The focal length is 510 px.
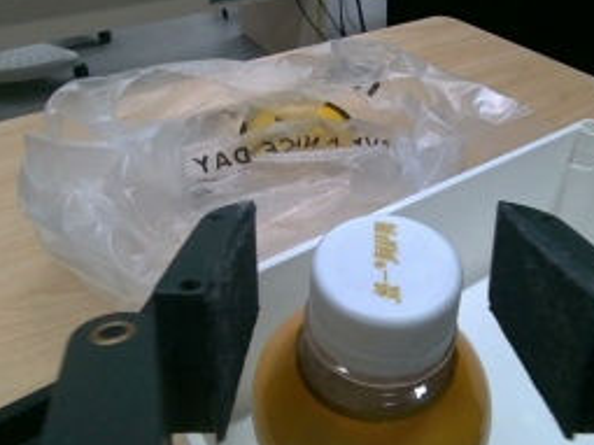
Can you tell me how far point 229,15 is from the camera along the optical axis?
2258 mm

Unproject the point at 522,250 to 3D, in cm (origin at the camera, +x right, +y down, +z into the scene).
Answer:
(4.0, 0.5, 8.8)

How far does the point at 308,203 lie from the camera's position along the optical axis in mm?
233

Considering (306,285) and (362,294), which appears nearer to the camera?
(362,294)

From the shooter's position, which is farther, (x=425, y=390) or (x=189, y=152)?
(x=189, y=152)

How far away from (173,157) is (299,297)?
0.144 m

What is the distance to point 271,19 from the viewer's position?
1892mm

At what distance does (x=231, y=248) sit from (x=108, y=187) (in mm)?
203

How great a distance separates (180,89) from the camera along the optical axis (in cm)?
36.2

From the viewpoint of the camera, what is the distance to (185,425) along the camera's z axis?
0.079m

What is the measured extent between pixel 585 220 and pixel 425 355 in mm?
300

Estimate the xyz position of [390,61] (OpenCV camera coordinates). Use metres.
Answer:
(0.070, -0.120, 0.371)

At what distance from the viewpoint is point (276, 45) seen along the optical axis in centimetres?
192.9

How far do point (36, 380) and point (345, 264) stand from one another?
0.241 meters

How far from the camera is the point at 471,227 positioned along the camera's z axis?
28.5 centimetres

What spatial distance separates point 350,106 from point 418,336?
335 millimetres

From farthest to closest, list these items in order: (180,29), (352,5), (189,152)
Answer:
(180,29) > (352,5) > (189,152)

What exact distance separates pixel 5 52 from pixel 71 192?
1764mm

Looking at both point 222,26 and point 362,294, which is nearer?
point 362,294

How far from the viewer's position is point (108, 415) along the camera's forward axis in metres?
0.053

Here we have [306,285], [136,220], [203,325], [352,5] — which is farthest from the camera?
[352,5]

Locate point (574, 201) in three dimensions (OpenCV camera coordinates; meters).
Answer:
(0.184, -0.014, 0.324)

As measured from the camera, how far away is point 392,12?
1560 millimetres
